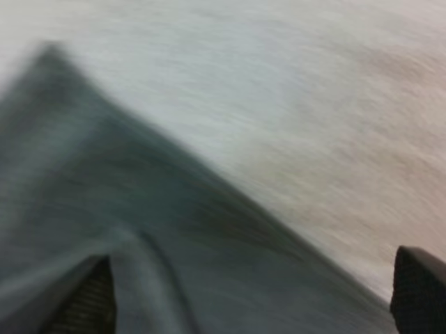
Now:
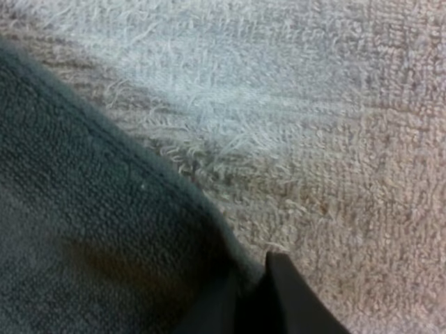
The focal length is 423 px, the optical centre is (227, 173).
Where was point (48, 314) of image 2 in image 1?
out of view
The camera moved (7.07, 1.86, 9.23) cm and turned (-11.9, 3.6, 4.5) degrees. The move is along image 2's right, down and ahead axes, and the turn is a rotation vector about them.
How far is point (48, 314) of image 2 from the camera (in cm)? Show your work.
In image 1: out of view, so can't triangulate
Estimated depth ≈ 15.1 cm
